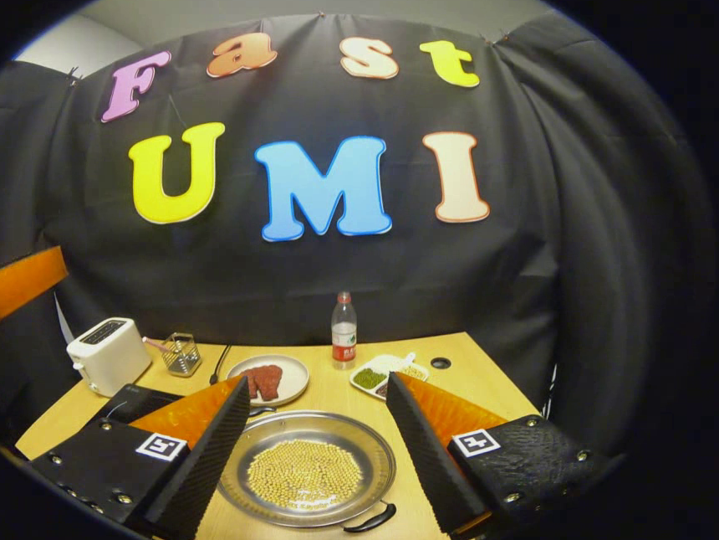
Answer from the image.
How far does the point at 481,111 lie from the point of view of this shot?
25.3 inches
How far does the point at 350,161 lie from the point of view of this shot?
25.4 inches
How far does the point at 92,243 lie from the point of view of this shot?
20.6 inches
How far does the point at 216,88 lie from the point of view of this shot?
20.8 inches
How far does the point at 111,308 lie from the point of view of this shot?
23.0 inches
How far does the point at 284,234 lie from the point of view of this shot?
26.3 inches
